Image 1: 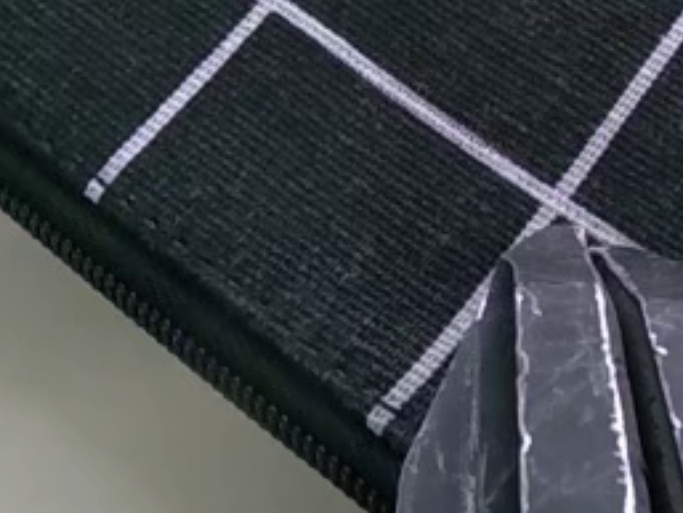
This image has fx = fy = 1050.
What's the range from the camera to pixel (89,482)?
Maybe 115 mm.
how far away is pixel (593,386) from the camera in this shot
Estimated at 67 mm.
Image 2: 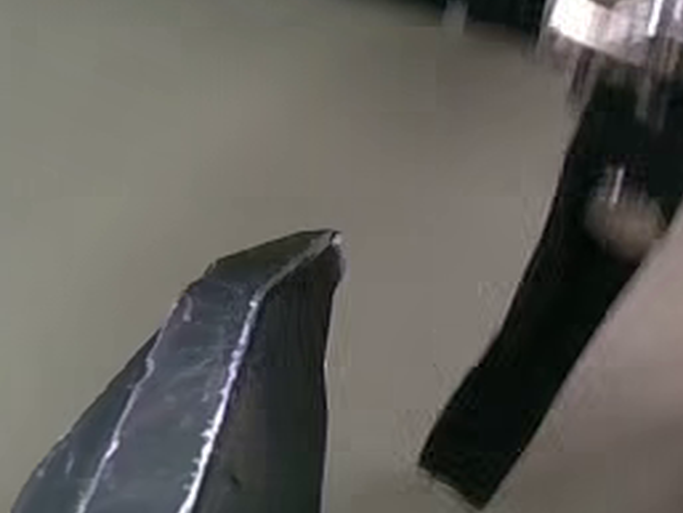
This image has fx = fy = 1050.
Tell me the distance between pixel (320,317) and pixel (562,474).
About 37 mm, straight-line.
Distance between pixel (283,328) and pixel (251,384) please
Estimated: 10 mm.
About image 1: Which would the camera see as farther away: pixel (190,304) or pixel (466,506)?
Farther: pixel (190,304)
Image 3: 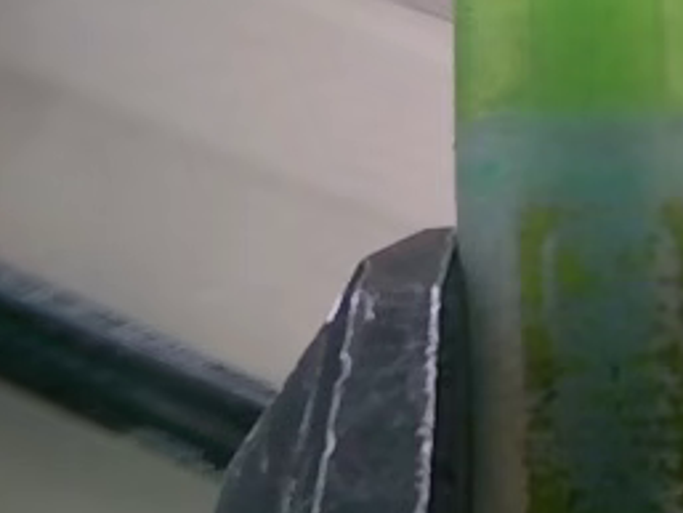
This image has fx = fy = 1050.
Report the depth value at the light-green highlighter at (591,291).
That's 83 mm.
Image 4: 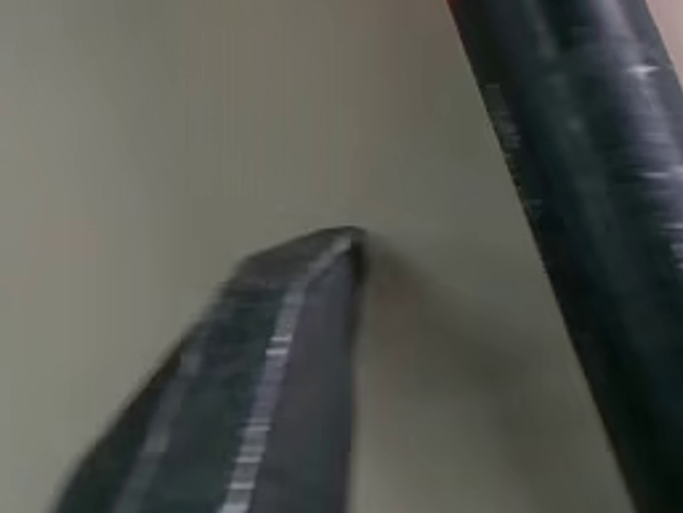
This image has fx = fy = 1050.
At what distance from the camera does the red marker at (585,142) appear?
Around 85 mm.
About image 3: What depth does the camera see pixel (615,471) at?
That's 80 mm.
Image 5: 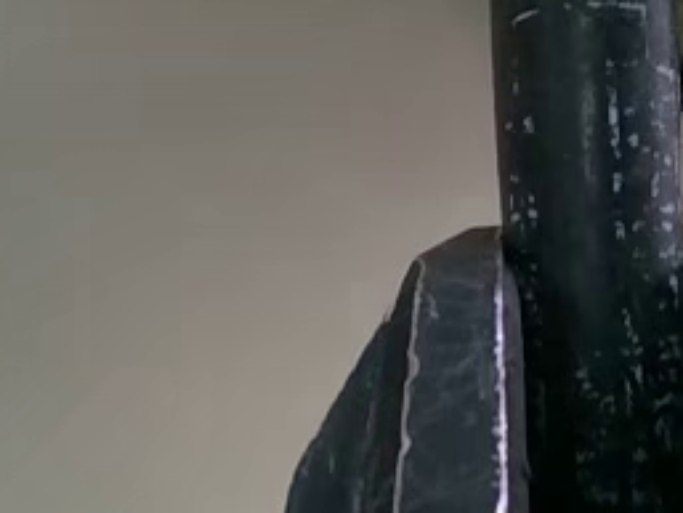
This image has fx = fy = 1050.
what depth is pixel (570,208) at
It's 85 mm away.
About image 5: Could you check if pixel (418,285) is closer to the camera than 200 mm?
yes
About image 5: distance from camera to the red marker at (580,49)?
Depth: 85 mm.
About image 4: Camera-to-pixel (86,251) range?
I'd say 107 mm.
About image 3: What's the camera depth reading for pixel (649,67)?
87 mm or so.
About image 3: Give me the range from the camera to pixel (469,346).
87 mm from the camera.
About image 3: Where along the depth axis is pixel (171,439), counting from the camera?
About 179 mm from the camera.
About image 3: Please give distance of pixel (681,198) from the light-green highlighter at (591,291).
My estimate is 11 mm.
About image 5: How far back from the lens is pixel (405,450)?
Close to 64 mm.
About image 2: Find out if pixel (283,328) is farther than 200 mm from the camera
no
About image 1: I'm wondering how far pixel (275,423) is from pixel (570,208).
Somewhere around 36 mm.
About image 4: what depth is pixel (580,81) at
About 85 mm.
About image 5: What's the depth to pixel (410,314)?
81 mm.
